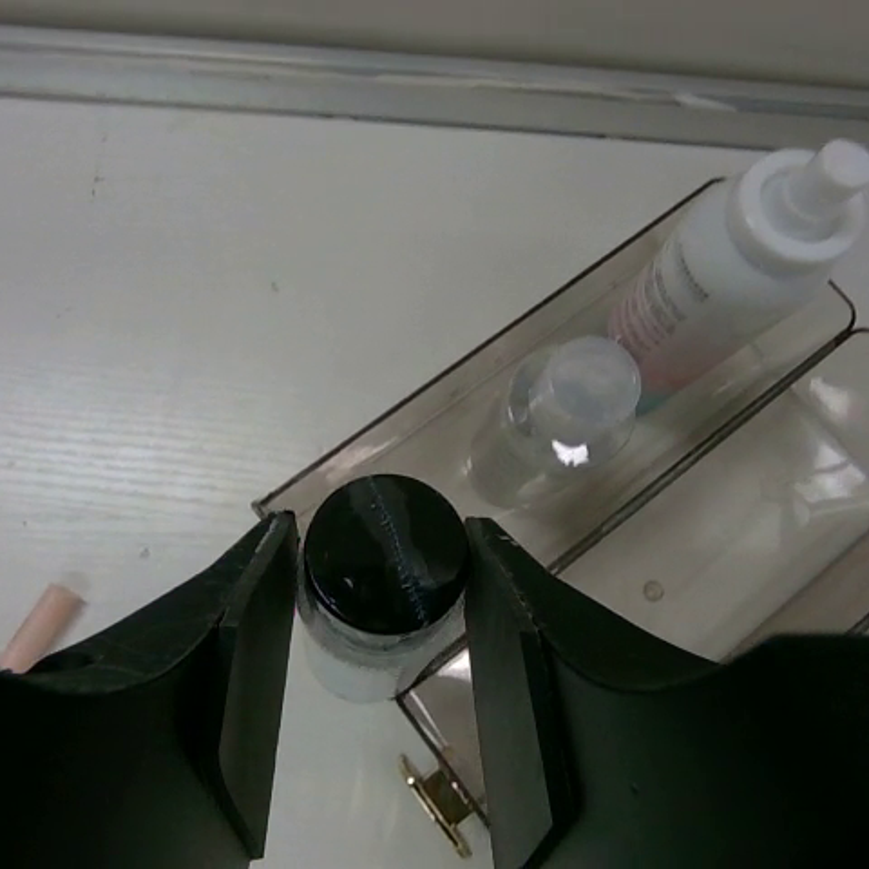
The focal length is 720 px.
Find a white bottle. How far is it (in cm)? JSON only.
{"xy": [752, 252], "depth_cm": 19.1}
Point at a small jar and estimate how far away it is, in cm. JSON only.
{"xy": [386, 544], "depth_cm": 13.2}
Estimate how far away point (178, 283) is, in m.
0.33
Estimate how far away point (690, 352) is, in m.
0.24
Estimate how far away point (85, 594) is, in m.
0.29
